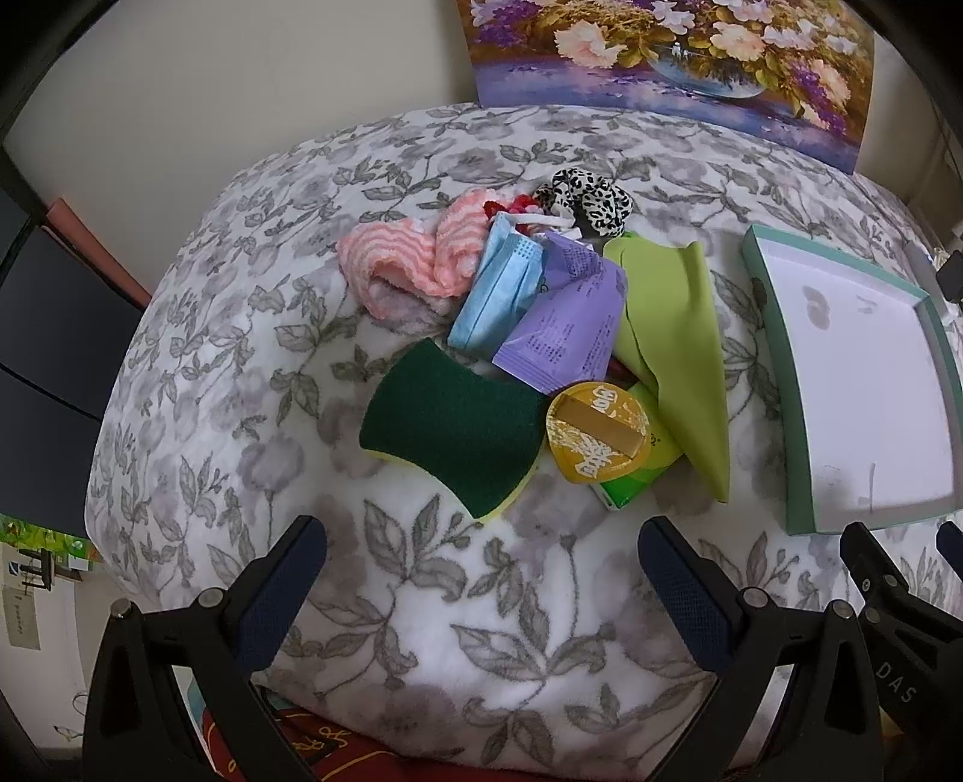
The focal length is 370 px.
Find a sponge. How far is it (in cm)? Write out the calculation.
Location: (452, 427)
Endpoints: (428, 474), (486, 375)
Size in pixels = √((486 - 428)² + (474 - 375)²) = 115 px
Physical size ≈ 5.9 cm
Distance = focal length · physical size / size in pixels = 370 · 5.9 / 115 = 19.0 cm
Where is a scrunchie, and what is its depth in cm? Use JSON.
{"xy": [587, 196], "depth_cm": 22.1}
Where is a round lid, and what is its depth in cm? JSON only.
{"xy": [599, 440], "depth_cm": 16.0}
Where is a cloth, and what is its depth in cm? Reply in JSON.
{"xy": [681, 337], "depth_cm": 19.1}
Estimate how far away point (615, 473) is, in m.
0.157
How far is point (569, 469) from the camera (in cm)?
16.1
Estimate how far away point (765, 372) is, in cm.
19.2
